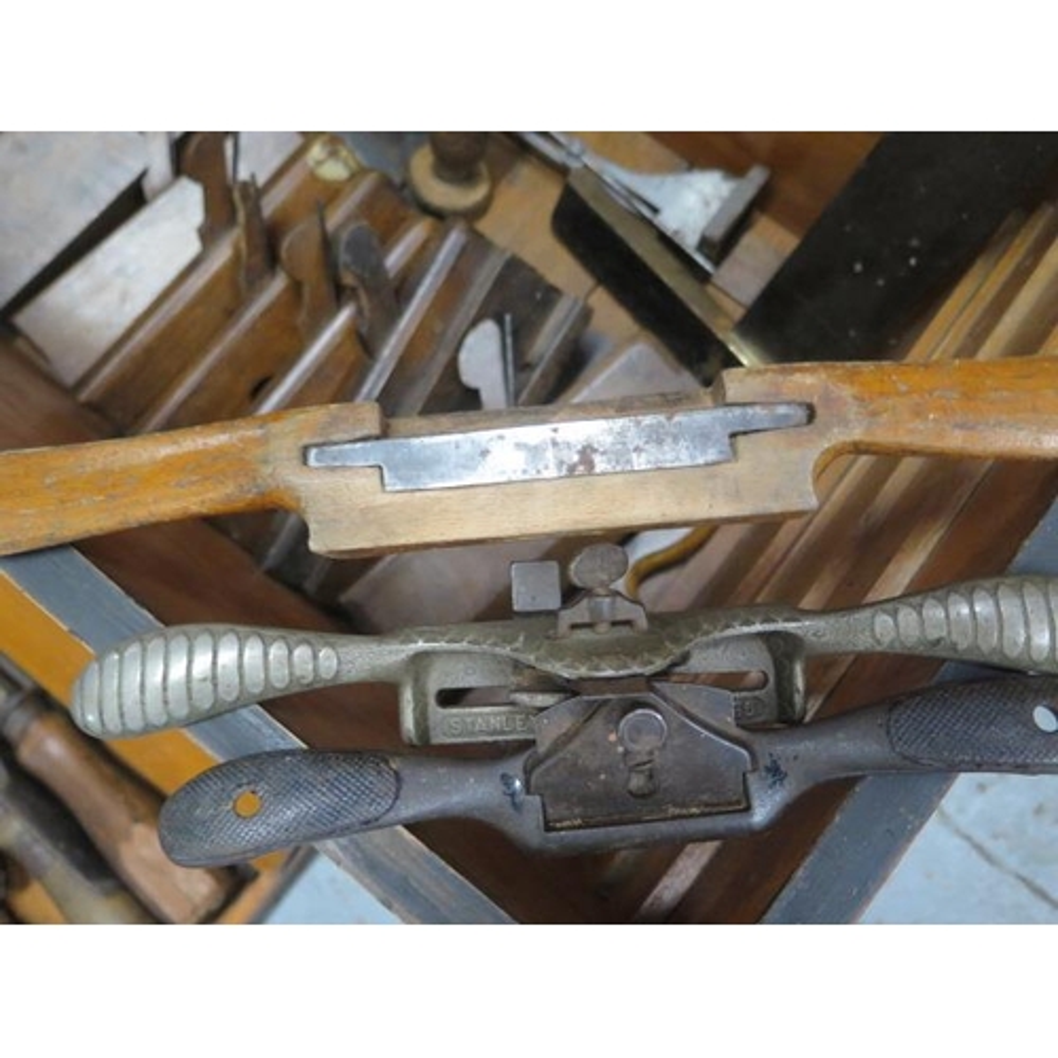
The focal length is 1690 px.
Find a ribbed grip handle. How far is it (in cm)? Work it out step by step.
Position in the image: (197, 676)
Edge pixels: (70, 703), (337, 648)
Span in pixels = sqrt((337 - 70)**2 + (703 - 648)**2) = 273 px
Physical span ~ 6.9 cm
Depth = focal length * physical span / span in pixels = 1690 * 6.9 / 273 = 42.7 cm
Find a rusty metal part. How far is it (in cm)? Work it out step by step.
Position in the image: (559, 449)
Edge pixels: (309, 466), (805, 420)
Span in pixels = sqrt((805 - 309)**2 + (466 - 420)**2) = 498 px
Physical span ~ 12.6 cm
Depth = focal length * physical span / span in pixels = 1690 * 12.6 / 498 = 42.8 cm
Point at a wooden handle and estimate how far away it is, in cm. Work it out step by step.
Position in the image: (119, 819)
Edge pixels: (32, 722), (206, 917)
Span in pixels = sqrt((206 - 32)**2 + (917 - 722)**2) = 261 px
Physical span ~ 9.0 cm
Depth = focal length * physical span / span in pixels = 1690 * 9.0 / 261 = 58.3 cm
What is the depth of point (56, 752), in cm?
58.4
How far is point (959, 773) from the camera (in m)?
0.431
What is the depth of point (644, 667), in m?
0.423
